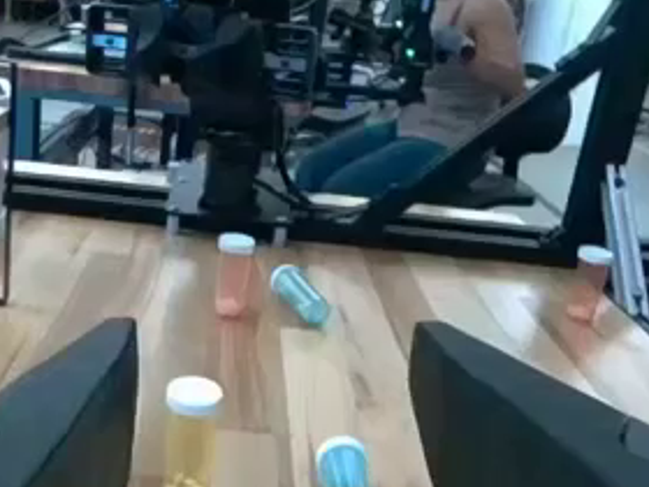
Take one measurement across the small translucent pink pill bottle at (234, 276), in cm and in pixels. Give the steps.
Actual span ~ 6.5 cm
Opposite edges: (233, 317), (237, 235)
Apparent span = sqrt((237 - 233)**2 + (317 - 235)**2) = 82 px
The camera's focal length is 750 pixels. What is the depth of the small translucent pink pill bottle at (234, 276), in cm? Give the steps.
Distance = focal length * actual span / apparent span = 750 * 6.5 / 82 = 59.5 cm
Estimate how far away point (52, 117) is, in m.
2.226
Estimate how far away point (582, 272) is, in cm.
63.0
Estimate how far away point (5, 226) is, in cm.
61.9
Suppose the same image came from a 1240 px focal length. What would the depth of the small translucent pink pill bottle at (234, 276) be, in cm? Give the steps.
Distance = focal length * actual span / apparent span = 1240 * 6.5 / 82 = 98.3 cm
